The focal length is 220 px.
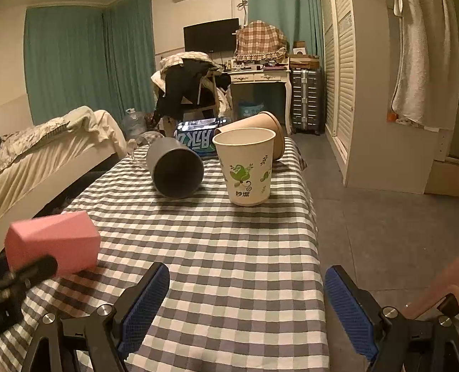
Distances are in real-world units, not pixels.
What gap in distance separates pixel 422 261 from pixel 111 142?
2.055 meters

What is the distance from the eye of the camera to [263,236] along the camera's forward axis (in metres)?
0.215

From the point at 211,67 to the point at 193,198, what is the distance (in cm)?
172.8

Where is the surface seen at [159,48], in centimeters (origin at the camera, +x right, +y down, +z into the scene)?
(-104.1, -201.4, 264.1)

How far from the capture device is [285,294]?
6.01 inches

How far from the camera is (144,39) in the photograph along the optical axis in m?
2.632

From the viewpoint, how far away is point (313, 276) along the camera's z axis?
16.3 centimetres

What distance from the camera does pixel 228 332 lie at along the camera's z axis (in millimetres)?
131

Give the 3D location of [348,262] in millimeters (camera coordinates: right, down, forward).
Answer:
(475, 305, 750)

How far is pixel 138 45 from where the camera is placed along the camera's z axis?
106.24 inches

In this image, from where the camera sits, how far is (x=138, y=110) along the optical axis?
10.547ft

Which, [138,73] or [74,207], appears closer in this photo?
[74,207]

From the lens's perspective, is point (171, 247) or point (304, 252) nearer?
point (304, 252)

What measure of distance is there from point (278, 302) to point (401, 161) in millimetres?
1346

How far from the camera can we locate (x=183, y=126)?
0.412 meters

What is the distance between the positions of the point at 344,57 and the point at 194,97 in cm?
120.5

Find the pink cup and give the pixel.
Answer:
(56,241)

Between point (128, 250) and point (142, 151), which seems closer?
point (128, 250)
